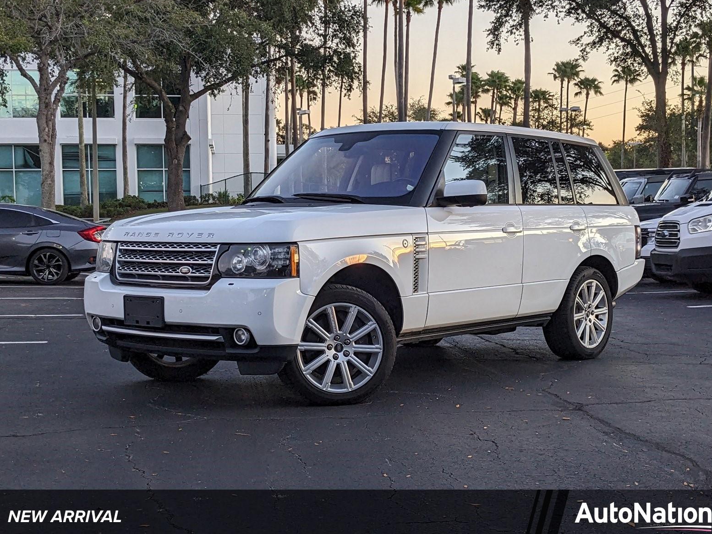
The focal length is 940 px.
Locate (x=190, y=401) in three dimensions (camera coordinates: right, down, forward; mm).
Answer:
(-1157, 939, 6549)

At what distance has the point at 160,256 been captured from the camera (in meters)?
6.18

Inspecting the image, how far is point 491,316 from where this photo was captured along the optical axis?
7.35 metres

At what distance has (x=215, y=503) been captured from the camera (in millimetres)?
4262

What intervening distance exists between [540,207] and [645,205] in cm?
1032

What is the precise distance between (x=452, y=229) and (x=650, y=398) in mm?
1870

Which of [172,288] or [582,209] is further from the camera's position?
[582,209]

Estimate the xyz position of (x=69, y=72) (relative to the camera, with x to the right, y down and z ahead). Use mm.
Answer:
(-14620, -9938, 47976)

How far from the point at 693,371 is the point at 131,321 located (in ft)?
15.3

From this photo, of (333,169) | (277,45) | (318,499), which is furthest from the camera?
(277,45)

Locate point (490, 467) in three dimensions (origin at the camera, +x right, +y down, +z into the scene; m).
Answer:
(0.70, 1.05, 4.88)

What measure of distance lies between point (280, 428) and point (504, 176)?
314 centimetres

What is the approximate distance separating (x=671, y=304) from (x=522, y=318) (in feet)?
20.5

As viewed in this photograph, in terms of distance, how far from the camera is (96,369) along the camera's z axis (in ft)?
25.8

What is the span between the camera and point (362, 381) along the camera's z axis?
6315 mm

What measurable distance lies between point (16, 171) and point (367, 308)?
46859 mm

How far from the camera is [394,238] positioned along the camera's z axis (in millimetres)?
6496

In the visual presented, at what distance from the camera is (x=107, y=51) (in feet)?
84.3

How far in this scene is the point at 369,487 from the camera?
14.8 feet

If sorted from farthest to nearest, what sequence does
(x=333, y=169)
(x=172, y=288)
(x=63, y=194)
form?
(x=63, y=194) > (x=333, y=169) > (x=172, y=288)

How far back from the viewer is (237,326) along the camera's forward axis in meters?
5.77

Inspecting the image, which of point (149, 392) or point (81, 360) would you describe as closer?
point (149, 392)

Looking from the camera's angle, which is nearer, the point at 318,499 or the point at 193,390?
the point at 318,499
